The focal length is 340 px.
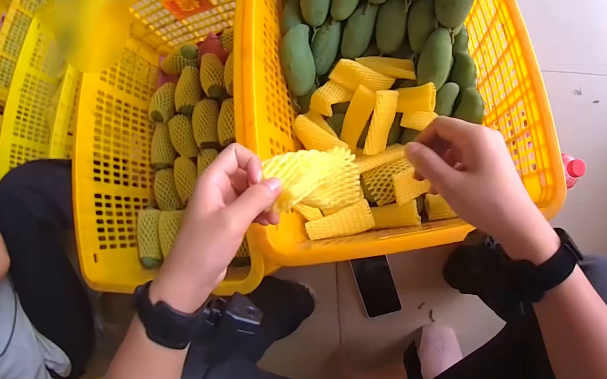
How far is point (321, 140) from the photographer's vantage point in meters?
0.590

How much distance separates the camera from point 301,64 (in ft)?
1.936

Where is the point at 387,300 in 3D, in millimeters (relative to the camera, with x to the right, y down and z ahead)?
(167, 238, 670)

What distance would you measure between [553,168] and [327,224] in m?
0.359

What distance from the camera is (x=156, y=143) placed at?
30.51 inches

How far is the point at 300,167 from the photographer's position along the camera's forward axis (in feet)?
0.867

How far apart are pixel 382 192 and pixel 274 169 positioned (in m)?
0.354

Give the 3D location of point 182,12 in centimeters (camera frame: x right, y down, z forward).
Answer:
(-30.8, -39.5, 68.1)

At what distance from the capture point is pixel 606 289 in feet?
0.644

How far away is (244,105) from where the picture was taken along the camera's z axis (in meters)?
0.451

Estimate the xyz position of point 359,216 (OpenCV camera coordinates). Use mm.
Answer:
(93, 46, 562)

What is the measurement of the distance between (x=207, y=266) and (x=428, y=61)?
50.5 centimetres

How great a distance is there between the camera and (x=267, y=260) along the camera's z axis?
0.436 metres

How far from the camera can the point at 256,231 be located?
42.7 cm

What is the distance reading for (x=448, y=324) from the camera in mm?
630
